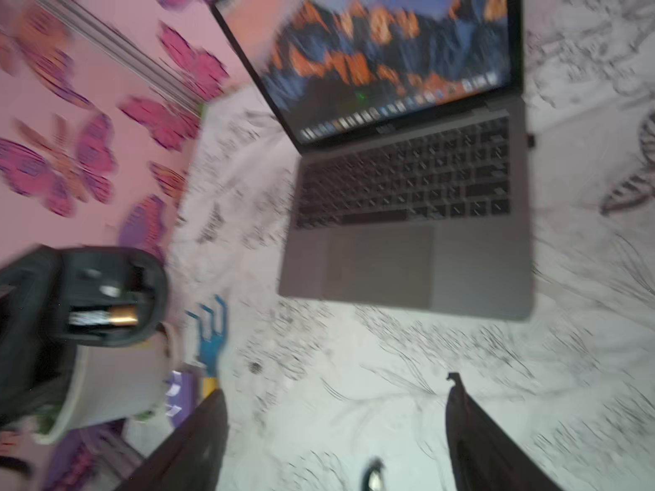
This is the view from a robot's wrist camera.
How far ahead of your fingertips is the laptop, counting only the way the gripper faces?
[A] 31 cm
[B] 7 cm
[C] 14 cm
[A]
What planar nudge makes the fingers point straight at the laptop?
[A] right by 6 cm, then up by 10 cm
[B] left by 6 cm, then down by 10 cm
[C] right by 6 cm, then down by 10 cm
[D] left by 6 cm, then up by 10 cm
[A]
